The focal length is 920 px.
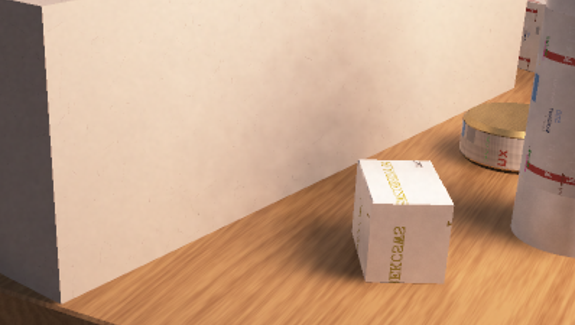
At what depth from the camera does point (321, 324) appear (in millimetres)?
507

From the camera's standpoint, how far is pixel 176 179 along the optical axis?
570 millimetres

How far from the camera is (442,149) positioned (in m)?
0.785

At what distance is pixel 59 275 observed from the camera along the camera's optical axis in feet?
1.660

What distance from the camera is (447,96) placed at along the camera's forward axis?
0.848 metres

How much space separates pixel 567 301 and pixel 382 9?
0.276 metres

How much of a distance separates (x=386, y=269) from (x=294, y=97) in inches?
6.19

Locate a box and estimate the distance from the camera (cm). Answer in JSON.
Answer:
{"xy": [402, 221], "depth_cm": 54.2}

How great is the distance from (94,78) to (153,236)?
4.64 inches

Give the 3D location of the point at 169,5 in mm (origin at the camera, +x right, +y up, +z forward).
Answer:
(-67, 90, 527)

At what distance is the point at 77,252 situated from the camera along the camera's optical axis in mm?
513

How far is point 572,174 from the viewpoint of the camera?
1.918 feet

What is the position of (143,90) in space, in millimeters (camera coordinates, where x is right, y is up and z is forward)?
(-83, 42, 526)

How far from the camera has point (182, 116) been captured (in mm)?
560
